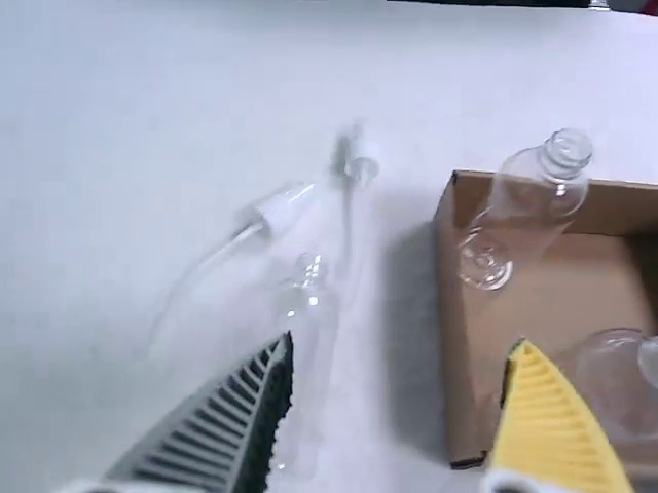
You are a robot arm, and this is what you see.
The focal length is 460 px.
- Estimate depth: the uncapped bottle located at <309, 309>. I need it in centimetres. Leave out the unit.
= 27.4
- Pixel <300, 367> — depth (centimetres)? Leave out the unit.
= 25.8
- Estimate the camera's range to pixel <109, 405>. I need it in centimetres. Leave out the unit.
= 24.4
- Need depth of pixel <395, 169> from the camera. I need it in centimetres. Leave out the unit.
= 32.4
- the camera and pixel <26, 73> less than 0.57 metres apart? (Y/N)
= Y
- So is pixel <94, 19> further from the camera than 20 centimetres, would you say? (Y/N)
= Y
